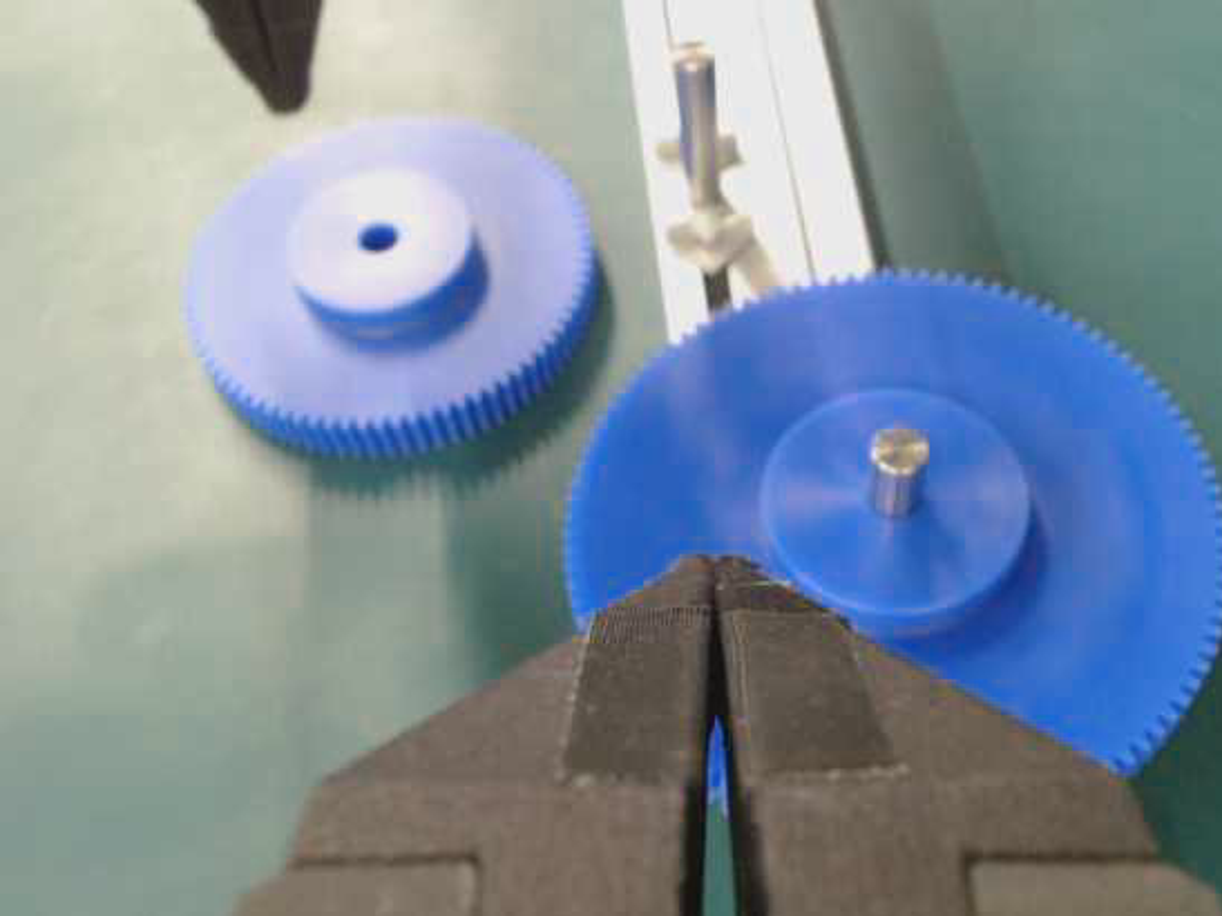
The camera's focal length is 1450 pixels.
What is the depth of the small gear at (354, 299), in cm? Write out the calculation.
Real span ~ 11.7 cm
Opposite edges: (200, 351), (585, 223)
Span in pixels = sqrt((585 - 200)**2 + (351 - 223)**2) = 406 px
Depth = focal length * real span / span in pixels = 1450 * 11.7 / 406 = 41.8 cm
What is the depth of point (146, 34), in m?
0.51
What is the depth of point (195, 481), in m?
0.41
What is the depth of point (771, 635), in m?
0.12
